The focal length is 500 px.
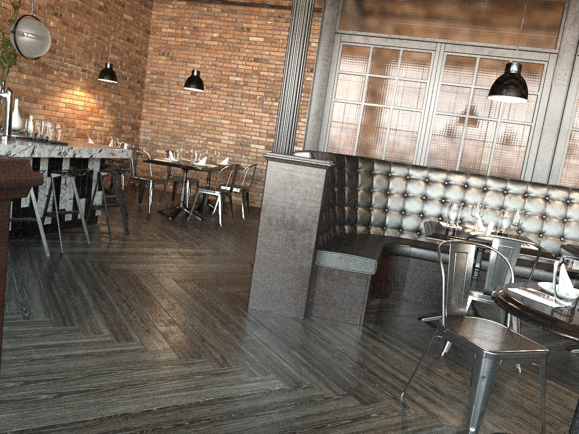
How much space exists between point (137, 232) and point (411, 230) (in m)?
3.03

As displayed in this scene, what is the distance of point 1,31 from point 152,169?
4027 millimetres

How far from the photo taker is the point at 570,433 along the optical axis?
207 cm

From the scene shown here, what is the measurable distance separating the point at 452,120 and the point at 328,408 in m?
3.68

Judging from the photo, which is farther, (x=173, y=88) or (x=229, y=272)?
(x=173, y=88)

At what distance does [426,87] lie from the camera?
5.19m

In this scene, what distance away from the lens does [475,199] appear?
474 centimetres

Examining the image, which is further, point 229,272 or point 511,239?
point 229,272

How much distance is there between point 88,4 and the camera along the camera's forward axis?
300 inches

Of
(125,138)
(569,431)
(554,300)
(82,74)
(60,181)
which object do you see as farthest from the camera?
(125,138)

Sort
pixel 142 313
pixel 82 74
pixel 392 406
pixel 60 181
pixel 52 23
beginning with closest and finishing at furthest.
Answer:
pixel 392 406, pixel 142 313, pixel 60 181, pixel 52 23, pixel 82 74

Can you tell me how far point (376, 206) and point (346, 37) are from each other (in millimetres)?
1893

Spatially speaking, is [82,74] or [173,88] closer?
[82,74]

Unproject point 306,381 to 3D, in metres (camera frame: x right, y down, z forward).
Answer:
(0.09, 0.88, 2.68)

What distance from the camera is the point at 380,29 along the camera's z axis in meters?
5.25

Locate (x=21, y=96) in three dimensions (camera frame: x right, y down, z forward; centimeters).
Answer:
(-357, -160, 667)

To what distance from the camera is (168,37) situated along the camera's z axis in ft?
30.6

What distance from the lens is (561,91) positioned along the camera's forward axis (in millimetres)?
4911

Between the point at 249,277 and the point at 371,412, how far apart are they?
7.38 ft

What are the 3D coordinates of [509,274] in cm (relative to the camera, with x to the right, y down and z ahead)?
(138, 37, 316)

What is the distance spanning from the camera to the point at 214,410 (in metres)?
2.27

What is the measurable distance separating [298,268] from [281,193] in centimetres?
55

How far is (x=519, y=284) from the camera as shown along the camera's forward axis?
88.9 inches
